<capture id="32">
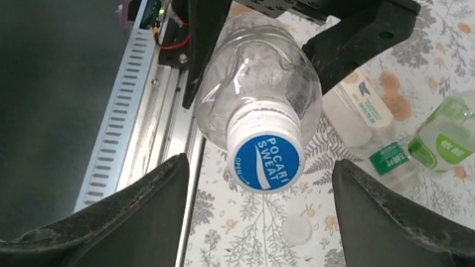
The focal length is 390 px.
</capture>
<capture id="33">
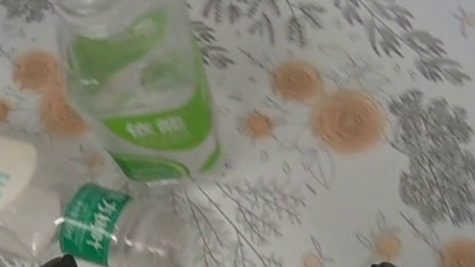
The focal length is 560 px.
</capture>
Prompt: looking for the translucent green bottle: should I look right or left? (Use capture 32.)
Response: right

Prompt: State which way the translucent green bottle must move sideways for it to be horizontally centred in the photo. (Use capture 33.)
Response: right

